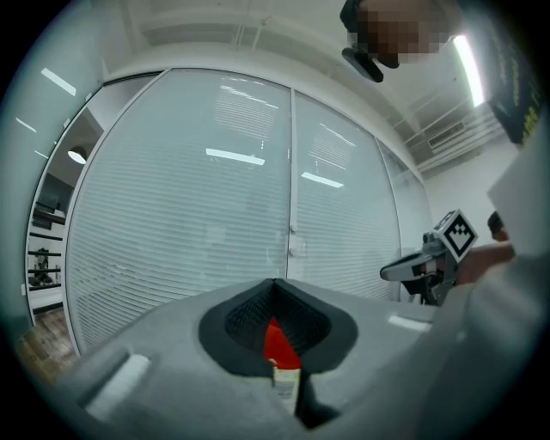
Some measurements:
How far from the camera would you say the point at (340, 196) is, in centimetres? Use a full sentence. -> The depth of the point at (340, 196) is 69.9 centimetres.
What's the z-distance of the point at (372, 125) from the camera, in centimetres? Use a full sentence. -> The depth of the point at (372, 125) is 127.8 centimetres.
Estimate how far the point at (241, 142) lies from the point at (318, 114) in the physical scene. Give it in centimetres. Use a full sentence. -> A straight line from the point at (318, 114) to the point at (241, 142) would be 75.1 centimetres long.
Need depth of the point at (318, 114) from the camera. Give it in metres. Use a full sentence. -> The camera is separated from the point at (318, 114) by 0.850 metres.
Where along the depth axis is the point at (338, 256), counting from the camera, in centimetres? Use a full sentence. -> The camera sees the point at (338, 256) at a depth of 60.5 centimetres.
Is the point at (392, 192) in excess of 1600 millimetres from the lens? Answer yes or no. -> no
